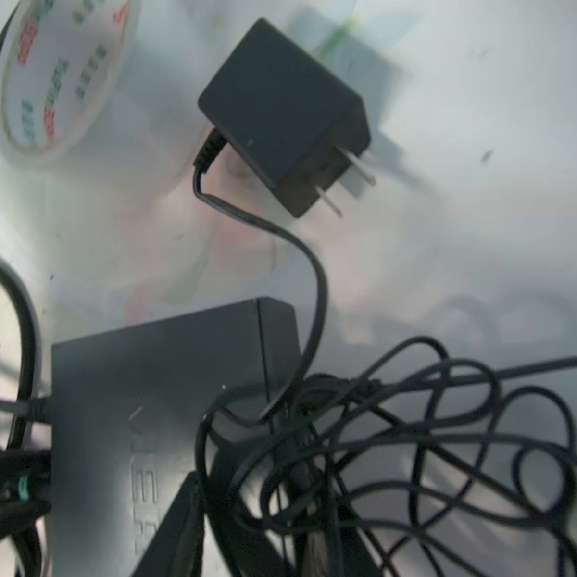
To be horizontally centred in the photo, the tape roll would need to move right.
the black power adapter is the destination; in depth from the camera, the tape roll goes closer
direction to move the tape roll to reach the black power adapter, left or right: right
